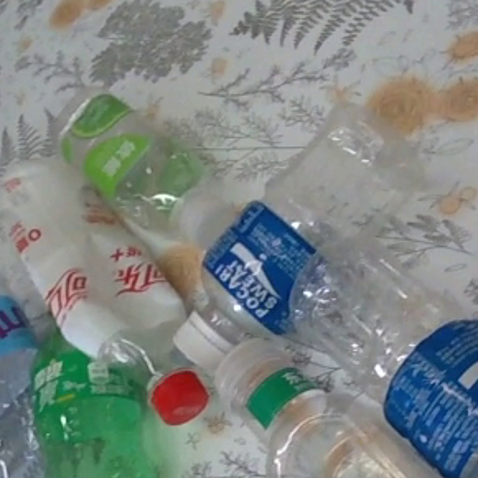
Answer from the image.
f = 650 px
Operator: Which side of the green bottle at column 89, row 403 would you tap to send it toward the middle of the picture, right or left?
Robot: Left
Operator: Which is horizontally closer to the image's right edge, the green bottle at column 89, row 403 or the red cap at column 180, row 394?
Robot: The red cap
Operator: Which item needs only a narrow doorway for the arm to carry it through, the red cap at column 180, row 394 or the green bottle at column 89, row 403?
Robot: The red cap
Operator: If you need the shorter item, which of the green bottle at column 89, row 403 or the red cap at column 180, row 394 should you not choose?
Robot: The green bottle
